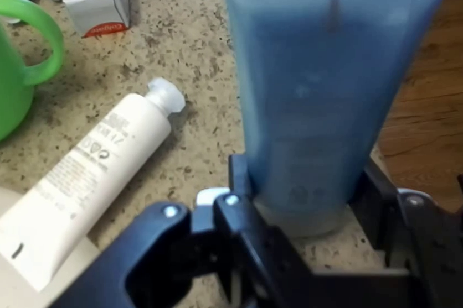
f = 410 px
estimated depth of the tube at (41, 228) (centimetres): 18.0
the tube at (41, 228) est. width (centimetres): 3.1
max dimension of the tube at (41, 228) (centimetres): 11.2
